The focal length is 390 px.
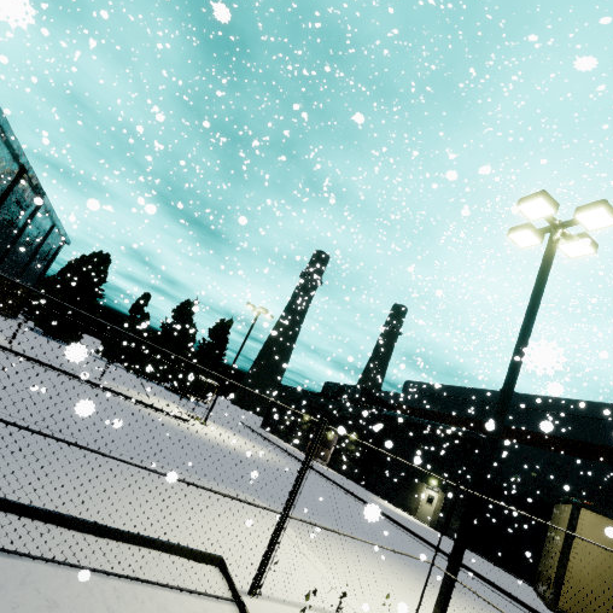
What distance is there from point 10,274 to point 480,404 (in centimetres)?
6217

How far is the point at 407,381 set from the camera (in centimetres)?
3741

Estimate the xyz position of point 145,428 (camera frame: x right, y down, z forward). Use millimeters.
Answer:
(-7395, 5741, 17673)

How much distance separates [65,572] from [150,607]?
115cm

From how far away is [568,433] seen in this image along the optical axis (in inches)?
887

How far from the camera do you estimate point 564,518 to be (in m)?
10.1

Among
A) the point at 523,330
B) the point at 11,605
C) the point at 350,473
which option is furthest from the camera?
the point at 350,473

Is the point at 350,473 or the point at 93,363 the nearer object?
the point at 350,473

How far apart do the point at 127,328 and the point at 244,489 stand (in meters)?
48.0

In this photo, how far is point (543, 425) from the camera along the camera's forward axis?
532 cm

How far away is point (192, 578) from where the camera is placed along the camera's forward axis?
5878 mm

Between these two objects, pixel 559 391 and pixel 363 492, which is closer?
pixel 559 391

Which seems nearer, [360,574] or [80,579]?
[80,579]

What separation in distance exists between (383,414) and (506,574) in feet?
58.1

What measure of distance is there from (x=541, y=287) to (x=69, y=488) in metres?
10.9

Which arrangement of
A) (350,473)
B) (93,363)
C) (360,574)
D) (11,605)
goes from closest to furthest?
1. (11,605)
2. (360,574)
3. (350,473)
4. (93,363)

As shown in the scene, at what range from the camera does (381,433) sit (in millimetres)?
37691

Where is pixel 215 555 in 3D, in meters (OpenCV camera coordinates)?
(-1.64, 4.55, 6.74)

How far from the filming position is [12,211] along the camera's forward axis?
4695cm

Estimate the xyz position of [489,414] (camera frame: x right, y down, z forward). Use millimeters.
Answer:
(13721, 8213, 27936)

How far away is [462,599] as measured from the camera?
11913mm

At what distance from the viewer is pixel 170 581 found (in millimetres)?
5537

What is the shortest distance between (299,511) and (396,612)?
21.8 ft
